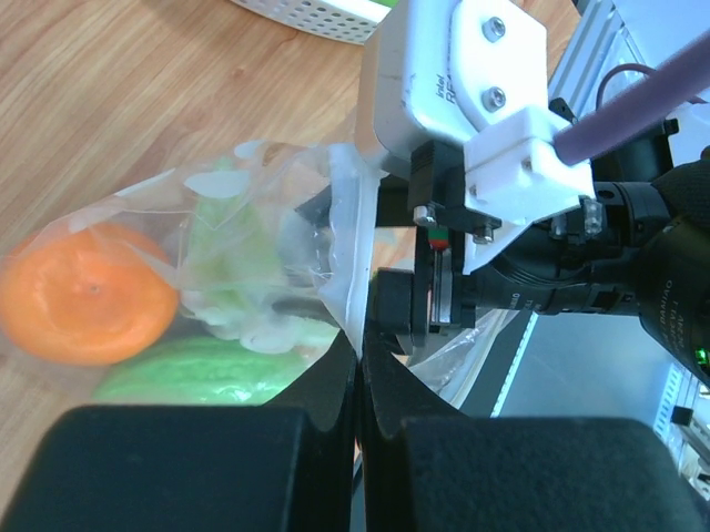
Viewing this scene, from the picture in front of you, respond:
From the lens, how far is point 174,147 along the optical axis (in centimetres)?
29.4

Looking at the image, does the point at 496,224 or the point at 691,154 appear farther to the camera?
the point at 691,154

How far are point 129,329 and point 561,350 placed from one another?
1.543 feet

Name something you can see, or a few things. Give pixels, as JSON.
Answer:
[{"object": "white cauliflower", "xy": [239, 290]}]

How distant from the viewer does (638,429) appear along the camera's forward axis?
0.032 m

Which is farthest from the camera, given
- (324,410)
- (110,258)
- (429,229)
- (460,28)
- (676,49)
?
(676,49)

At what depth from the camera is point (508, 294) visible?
0.175 m

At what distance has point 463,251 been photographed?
6.06 inches

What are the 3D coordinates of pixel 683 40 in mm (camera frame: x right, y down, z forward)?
(447, -318, 596)

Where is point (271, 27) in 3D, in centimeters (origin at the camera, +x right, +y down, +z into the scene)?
(-7.0, -18.7, 33.1)

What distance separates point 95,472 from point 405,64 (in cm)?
10.0

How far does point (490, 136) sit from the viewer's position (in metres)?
0.100

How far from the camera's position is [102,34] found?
10.67 inches

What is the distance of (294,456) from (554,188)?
0.089 m

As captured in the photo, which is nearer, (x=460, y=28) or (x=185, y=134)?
(x=460, y=28)

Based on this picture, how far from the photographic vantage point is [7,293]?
0.243 metres

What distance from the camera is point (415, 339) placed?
152 millimetres

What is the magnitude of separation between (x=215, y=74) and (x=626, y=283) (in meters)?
0.291
